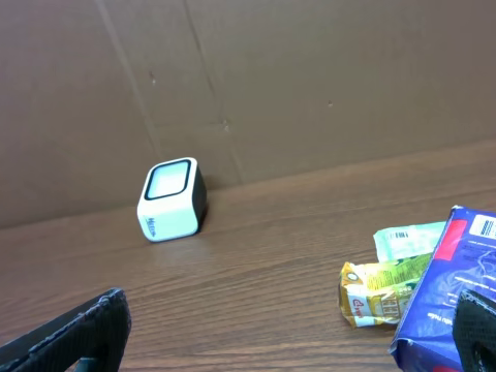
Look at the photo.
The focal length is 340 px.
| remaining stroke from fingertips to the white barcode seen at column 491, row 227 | 12 cm |
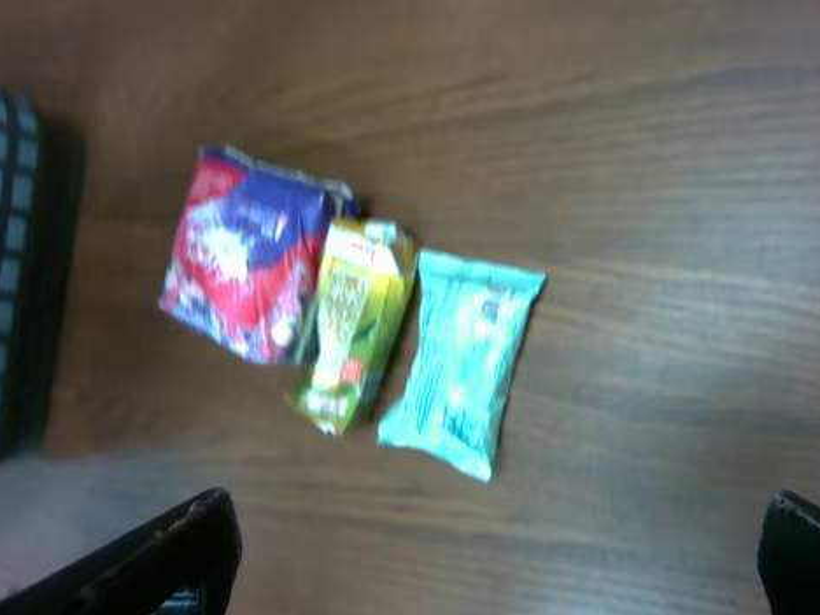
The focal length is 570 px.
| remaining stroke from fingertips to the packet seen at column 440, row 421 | 22 cm |
